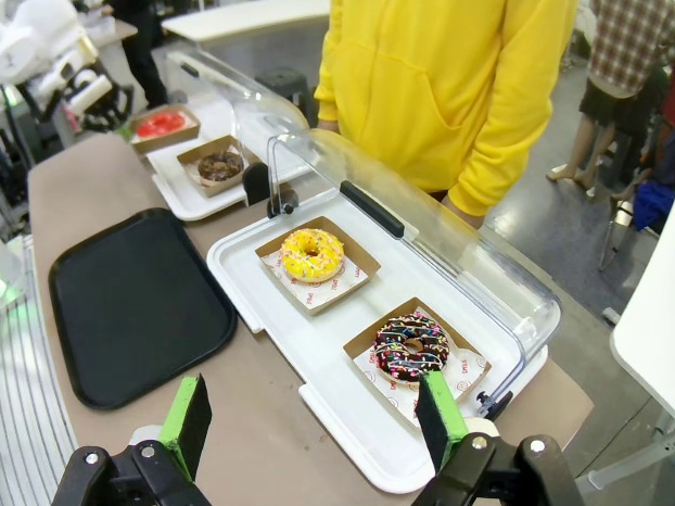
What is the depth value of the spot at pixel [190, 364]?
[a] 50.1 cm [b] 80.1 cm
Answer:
a
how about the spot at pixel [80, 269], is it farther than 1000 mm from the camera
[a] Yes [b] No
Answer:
b
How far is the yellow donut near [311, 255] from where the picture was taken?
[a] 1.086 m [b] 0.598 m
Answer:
b
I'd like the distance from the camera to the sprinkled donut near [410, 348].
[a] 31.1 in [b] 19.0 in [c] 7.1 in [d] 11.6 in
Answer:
b
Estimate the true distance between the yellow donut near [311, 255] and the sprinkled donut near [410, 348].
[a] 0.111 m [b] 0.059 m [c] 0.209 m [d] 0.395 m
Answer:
c
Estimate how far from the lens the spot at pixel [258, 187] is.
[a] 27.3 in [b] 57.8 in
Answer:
a
